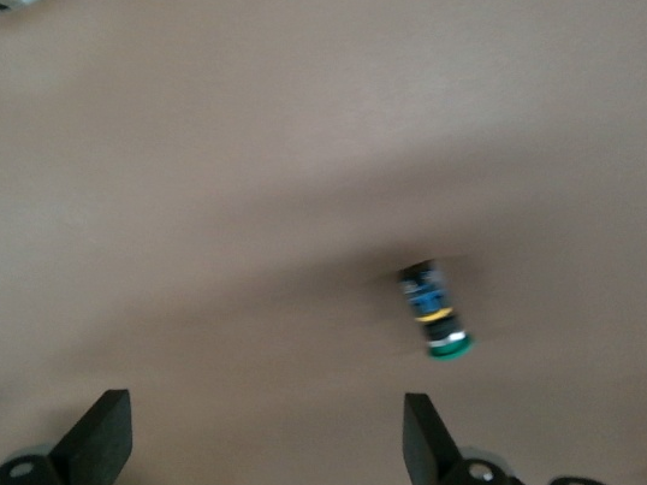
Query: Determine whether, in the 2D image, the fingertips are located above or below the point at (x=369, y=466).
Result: above
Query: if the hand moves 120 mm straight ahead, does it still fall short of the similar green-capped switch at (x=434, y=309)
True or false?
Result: true
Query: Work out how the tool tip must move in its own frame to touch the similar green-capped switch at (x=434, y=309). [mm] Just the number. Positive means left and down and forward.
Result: [-120, 25, 209]
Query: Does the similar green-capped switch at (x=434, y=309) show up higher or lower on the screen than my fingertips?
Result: higher
